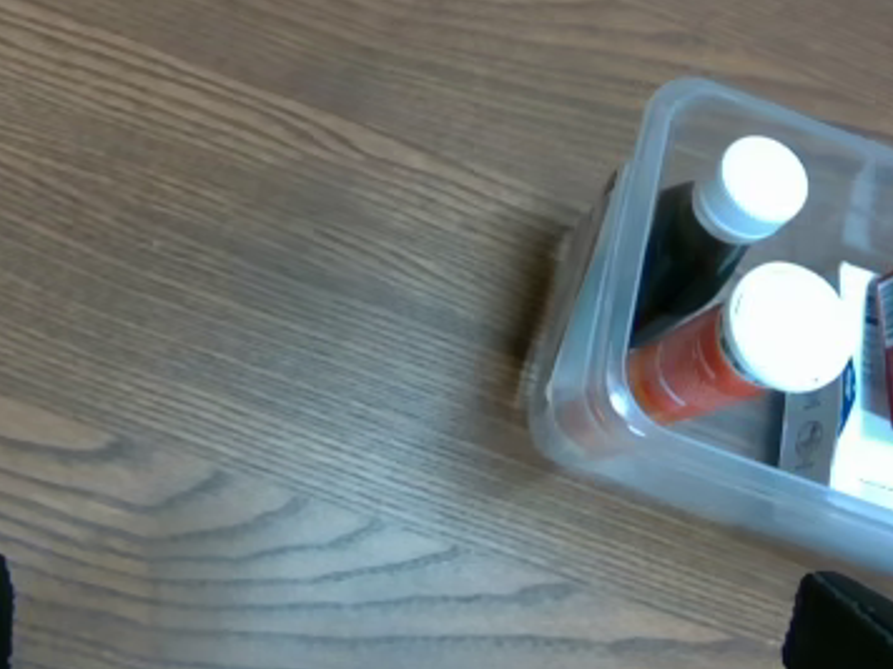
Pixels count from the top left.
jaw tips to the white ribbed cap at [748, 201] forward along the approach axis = 6.6 in
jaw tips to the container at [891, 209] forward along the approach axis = 8.7 in
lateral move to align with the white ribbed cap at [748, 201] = right: 4.3 in
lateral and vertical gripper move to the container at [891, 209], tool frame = right: 7.4 in and down: 1.1 in
